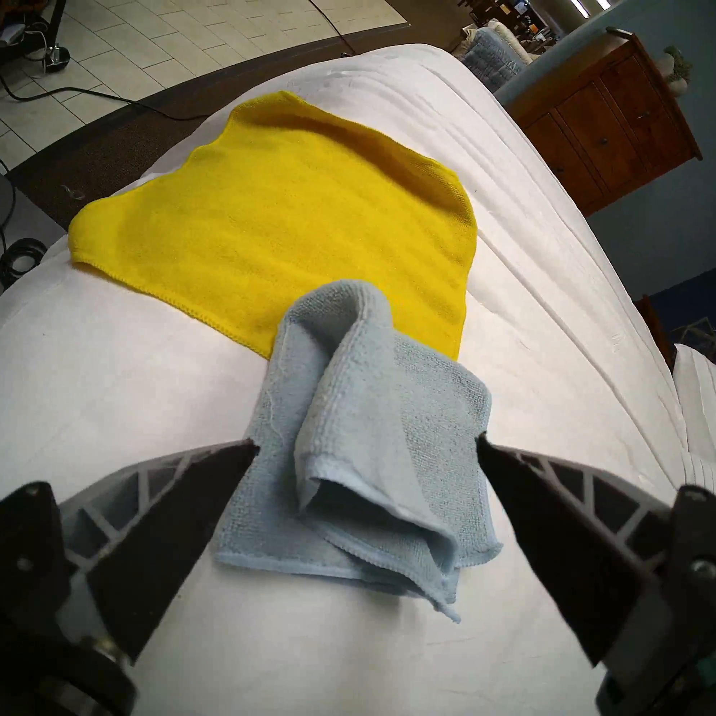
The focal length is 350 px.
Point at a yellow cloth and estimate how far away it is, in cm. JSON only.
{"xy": [303, 197], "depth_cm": 23.8}
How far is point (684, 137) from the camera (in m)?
1.17
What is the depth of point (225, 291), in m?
0.18
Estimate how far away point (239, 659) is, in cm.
11.3
